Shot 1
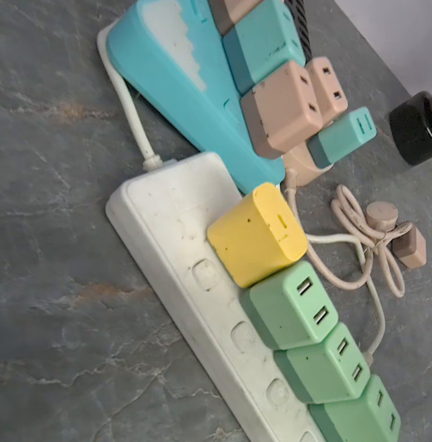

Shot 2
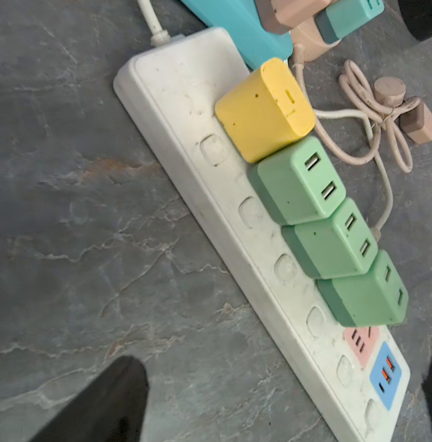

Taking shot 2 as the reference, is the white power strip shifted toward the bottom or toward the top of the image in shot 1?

toward the bottom

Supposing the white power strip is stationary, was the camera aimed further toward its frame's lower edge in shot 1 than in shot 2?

no

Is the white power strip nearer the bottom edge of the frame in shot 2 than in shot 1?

no

